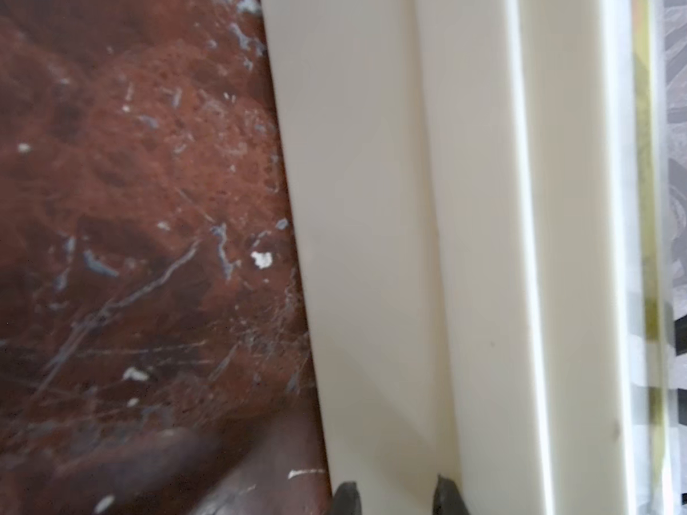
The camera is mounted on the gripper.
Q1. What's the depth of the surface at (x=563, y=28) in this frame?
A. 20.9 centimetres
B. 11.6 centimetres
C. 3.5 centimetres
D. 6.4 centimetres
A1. D

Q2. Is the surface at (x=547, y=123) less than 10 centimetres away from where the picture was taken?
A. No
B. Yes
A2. B

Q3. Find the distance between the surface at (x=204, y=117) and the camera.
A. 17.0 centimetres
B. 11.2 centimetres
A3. B

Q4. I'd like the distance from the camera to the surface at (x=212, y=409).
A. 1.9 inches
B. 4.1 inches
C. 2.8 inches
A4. B

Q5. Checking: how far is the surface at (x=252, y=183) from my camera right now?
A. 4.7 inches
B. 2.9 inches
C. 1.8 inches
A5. A

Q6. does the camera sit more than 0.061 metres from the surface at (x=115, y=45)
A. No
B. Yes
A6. B

